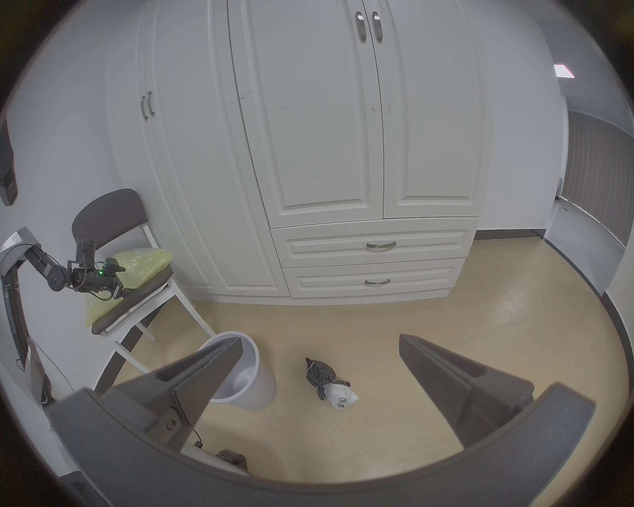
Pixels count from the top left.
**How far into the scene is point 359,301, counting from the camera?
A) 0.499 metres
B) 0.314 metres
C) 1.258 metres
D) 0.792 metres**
D

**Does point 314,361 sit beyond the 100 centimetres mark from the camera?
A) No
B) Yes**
A

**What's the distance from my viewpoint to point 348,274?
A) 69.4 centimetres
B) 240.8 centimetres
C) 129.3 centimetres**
A

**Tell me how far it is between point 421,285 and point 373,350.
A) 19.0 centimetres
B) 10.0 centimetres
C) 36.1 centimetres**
C

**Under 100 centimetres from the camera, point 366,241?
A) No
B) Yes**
B

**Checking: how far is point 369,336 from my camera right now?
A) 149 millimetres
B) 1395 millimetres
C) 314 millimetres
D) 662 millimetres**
D

